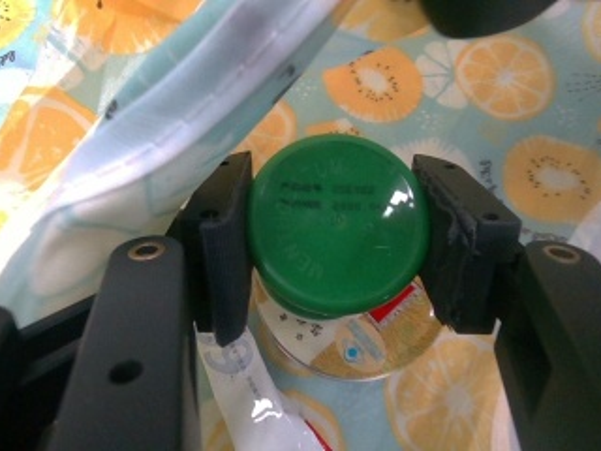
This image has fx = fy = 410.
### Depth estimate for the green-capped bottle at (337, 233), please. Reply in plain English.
It's 0.078m away.

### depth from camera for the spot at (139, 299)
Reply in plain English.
Approximately 0.062m.

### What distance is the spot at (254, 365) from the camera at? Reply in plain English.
Estimated at 0.137m.

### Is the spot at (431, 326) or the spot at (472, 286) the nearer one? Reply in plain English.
The spot at (472, 286).

